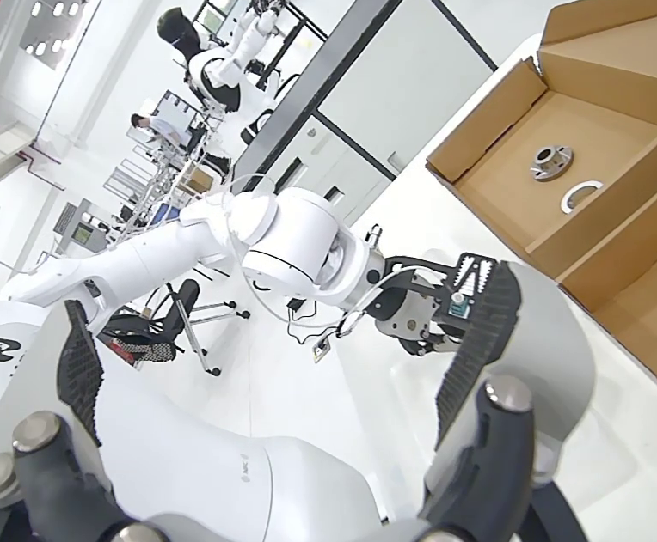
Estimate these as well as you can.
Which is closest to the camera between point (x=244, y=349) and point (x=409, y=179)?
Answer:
Point (x=409, y=179).
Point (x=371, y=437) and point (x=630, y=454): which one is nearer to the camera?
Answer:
Point (x=630, y=454).
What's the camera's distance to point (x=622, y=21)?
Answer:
0.641 m.
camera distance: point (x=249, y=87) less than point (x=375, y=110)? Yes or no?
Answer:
No.
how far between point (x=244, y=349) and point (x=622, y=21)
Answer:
2.964 m.
